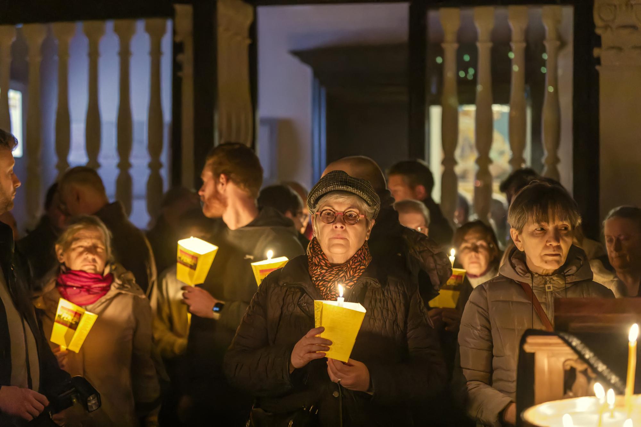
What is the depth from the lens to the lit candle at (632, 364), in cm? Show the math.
Opposite edges: (634, 323), (627, 415)
True size across the line of sight: about 22.0 cm
Apparent size = sqrt((634 - 627)^2 + (415 - 323)^2) = 92 px
Focal length: about 720 px
Distance from the camera = focal length * true size / apparent size = 720 * 22.0 / 92 = 172.2 cm
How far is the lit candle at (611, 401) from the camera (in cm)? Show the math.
Opposite edges: (611, 388), (611, 417)
True size across the line of sight: about 6.9 cm
Apparent size = 417 - 388 = 29 px
Distance from the camera = focal length * true size / apparent size = 720 * 6.9 / 29 = 171.3 cm
